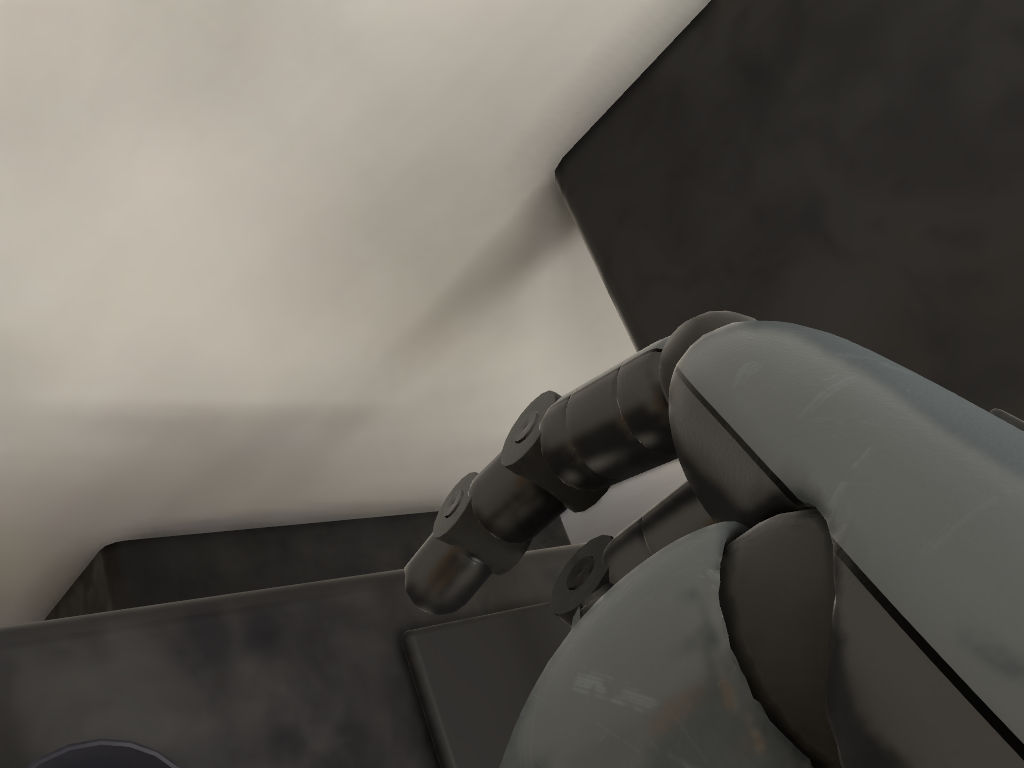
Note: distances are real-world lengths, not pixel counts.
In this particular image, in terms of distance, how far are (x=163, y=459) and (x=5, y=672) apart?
0.283m

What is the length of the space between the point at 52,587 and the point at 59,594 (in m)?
0.022

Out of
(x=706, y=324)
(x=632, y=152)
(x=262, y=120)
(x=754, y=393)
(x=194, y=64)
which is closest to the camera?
(x=754, y=393)

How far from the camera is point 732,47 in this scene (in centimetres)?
42.2

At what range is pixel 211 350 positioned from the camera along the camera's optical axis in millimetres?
539

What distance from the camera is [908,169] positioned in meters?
0.362

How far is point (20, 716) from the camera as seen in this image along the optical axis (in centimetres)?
36.0

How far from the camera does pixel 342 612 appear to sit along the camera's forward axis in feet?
1.556

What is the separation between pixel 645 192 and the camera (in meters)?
0.456

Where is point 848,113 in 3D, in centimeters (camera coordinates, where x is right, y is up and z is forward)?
(13.9, 11.1, 38.1)

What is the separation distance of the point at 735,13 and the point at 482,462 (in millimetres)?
533

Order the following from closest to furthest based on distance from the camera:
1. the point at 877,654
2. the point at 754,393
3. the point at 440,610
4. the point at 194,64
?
1. the point at 877,654
2. the point at 754,393
3. the point at 440,610
4. the point at 194,64

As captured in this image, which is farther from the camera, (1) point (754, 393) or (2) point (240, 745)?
(2) point (240, 745)

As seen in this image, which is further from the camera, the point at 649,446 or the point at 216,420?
the point at 216,420

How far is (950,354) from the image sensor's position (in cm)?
34.9

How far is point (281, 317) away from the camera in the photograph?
1.756 feet

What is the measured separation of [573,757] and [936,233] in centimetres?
32.2

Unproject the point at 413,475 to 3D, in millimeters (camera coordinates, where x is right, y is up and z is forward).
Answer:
(-90, -83, 841)

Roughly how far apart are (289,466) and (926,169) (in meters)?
0.518

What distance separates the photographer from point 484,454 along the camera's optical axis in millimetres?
859

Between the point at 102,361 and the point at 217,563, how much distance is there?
311mm

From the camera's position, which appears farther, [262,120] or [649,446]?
[262,120]

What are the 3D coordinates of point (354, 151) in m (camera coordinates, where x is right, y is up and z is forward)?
(-0.074, 0.109, 0.434)
